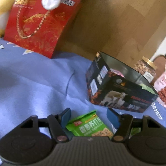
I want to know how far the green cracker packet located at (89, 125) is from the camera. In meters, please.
0.134 meters
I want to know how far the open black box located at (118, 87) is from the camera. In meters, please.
0.177 meters
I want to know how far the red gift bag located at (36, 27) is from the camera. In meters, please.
0.205 meters
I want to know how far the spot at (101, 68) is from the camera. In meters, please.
0.193 meters
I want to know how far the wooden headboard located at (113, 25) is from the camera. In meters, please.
0.312 meters
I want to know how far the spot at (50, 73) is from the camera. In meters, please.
0.204 meters
